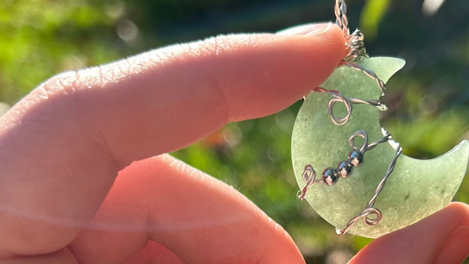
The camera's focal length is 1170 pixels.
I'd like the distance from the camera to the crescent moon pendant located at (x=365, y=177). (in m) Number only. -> 0.203
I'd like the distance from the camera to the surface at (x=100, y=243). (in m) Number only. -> 0.220
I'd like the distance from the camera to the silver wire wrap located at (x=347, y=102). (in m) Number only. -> 0.204
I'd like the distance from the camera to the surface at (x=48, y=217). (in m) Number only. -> 0.192
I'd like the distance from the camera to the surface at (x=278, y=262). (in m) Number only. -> 0.231
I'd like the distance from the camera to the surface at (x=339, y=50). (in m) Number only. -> 0.201
